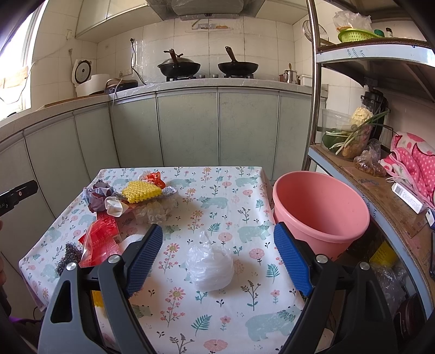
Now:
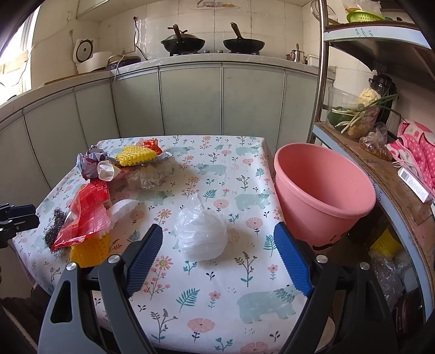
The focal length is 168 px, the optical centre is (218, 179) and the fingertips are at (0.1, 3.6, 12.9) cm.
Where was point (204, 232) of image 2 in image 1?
[214, 268]
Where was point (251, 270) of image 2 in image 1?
[256, 296]
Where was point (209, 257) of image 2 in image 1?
[218, 287]
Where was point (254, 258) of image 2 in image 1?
[258, 285]
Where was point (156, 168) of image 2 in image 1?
[162, 204]
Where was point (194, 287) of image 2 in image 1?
[206, 314]
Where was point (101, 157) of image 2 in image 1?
[107, 192]
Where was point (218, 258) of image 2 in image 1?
[226, 287]
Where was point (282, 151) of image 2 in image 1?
[279, 182]
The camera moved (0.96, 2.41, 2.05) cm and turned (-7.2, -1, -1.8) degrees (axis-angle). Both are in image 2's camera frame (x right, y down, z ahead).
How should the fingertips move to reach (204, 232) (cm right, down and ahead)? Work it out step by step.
Match in image 1: (214, 268)
Lens distortion: noticeable, but triangulation still works here
Without the rotation = (214, 268) rotated by (7.2, 1, 1.8) degrees = (215, 242)
Disparity in x = 215 - 204 = 11 px
Pixels from centre = 215 - 218 = -3 px
Depth = (focal length * move right - pixels from centre * move ahead) / disparity = (168 * 0.96 - (-3) * 2.05) / 11 = (161.28 - (-6.15)) / 11 = 167.43 / 11 = 15.2 cm
Right of the camera ~ -1.3 cm
Down from the camera ~ 5.0 cm
From the fingertips = (right, down, depth) - fingertips = (-1.3, 5.0, 15.2) - (0.1, 3.6, 12.9) = (-1.4, 1.4, 2.3) cm
If I closed now, would that point be between the fingertips? no
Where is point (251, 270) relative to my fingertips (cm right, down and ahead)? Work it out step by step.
Match in image 1: (256, 296)
Lens distortion: too large to triangulate
Depth ~ 16.5 cm
Right of the camera ~ 3.8 cm
Down from the camera ~ 10.1 cm
From the fingertips = (right, down, depth) - fingertips = (3.8, 10.1, 16.5) - (0.1, 3.6, 12.9) = (3.7, 6.5, 3.6) cm
If I closed now, would that point be between the fingertips? no
